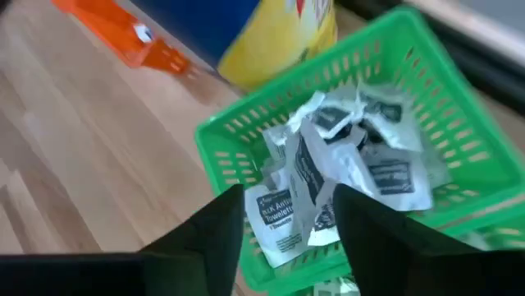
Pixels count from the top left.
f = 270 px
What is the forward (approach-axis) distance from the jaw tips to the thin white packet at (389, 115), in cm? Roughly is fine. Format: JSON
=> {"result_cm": 7}
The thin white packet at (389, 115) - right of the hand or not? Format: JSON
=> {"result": true}
